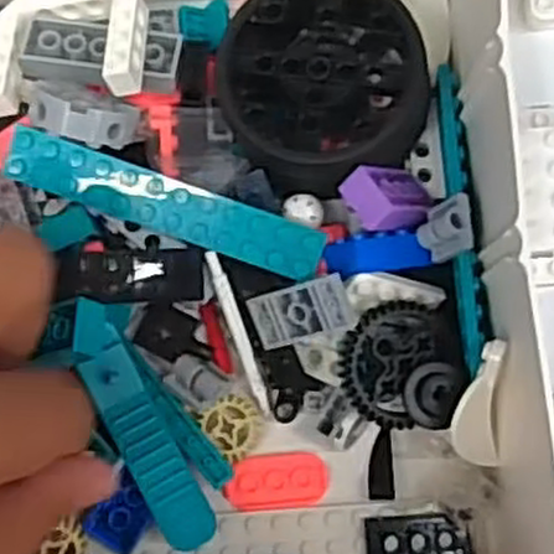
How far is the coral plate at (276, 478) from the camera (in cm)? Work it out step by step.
Opposite edges: (223, 489), (330, 480)
Physical size ≈ 3.3 cm
Size in pixels = sqrt((330 - 223)^2 + (489 - 480)^2) = 107 px
Focal length ≈ 920 px
Distance from the camera = focal length * physical size / size in pixels = 920 * 3.3 / 107 = 28.4 cm
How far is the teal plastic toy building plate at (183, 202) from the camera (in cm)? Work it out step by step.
Opposite edges: (8, 151), (320, 262)
Physical size ≈ 9.6 cm
Size in pixels = sqrt((320 - 8)^2 + (262 - 151)^2) = 331 px
Distance from the camera = focal length * physical size / size in pixels = 920 * 9.6 / 331 = 26.7 cm
